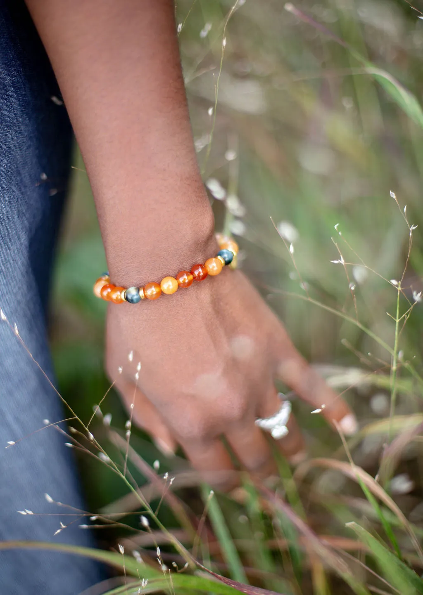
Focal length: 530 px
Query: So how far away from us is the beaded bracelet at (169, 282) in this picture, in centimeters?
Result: 25.4
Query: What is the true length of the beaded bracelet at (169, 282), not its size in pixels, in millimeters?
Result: 72
